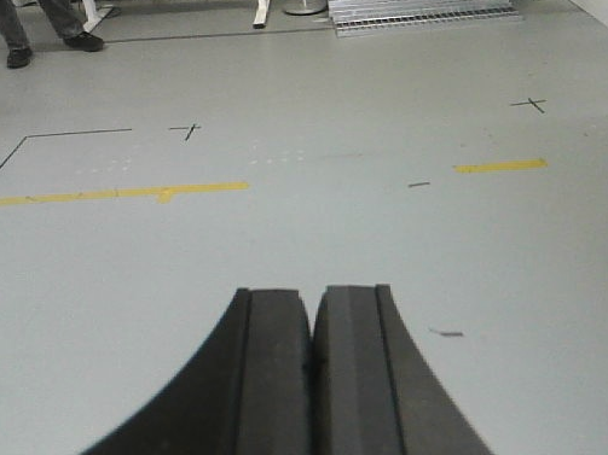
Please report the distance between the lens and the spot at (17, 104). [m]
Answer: 2.588
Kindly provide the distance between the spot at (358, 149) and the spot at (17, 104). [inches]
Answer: 61.5
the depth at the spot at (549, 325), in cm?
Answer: 130.6
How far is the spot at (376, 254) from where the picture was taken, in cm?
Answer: 154.9
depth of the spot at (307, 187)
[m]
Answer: 1.840
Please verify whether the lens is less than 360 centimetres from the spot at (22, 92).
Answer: yep
